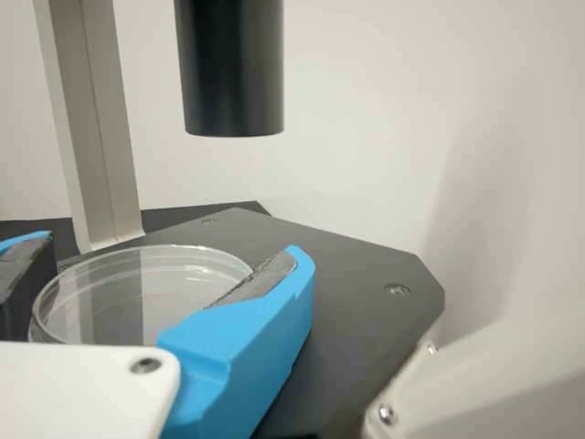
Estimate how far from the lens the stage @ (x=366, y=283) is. 20.9 cm
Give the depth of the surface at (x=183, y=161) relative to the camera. 99.5 cm
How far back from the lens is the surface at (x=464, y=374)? 13.1 cm
